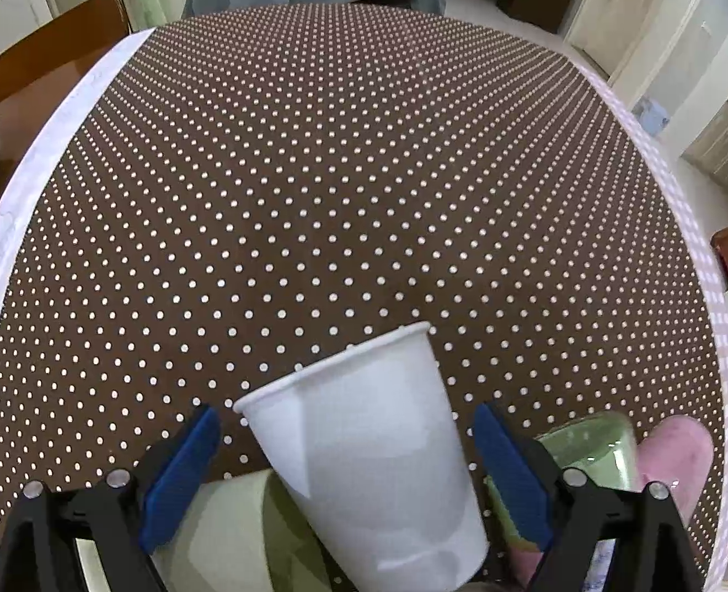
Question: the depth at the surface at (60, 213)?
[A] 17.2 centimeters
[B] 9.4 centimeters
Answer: [A]

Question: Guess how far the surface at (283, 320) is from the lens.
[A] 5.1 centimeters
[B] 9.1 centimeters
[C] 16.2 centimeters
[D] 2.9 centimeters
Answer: [C]

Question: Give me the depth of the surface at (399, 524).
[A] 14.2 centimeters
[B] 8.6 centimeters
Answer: [B]

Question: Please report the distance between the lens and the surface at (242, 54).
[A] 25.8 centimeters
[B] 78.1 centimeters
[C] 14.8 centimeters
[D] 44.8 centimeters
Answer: [A]

